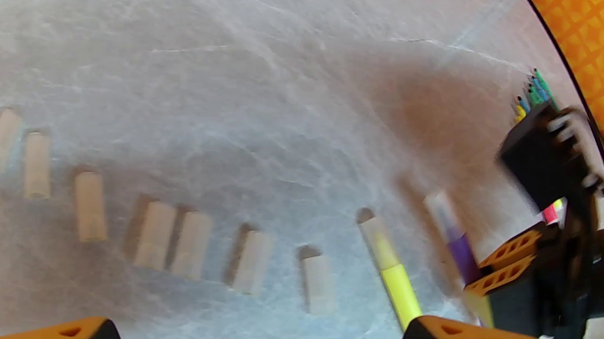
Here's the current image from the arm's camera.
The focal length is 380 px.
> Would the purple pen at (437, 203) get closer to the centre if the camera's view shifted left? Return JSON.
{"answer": "no"}
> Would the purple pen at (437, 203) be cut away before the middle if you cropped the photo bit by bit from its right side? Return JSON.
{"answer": "yes"}
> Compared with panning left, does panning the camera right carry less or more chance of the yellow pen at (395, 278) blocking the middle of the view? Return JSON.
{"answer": "more"}
